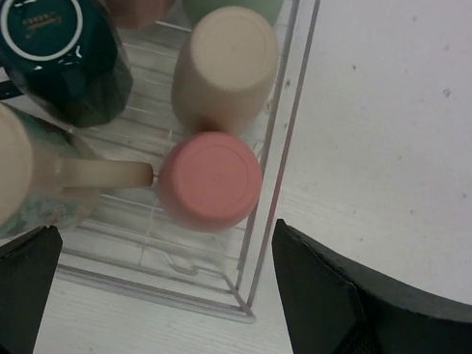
1. If a visual-servo error is the pink cup @ 210,174's pixel position minus the dark green mug @ 58,48's, does the x part of that error point left or right?
Options: right | left
right
2. Which direction should the dark green mug @ 58,48 be nudged, left or right, to bring it sideways toward the pink cup @ 210,174 in the picture?
Options: left | right
right
